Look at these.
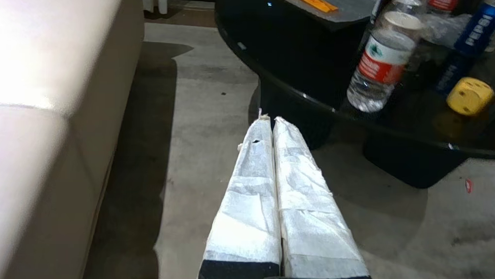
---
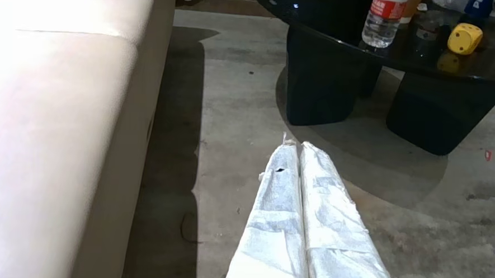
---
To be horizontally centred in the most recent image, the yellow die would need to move left.
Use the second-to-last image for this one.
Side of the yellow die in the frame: right.
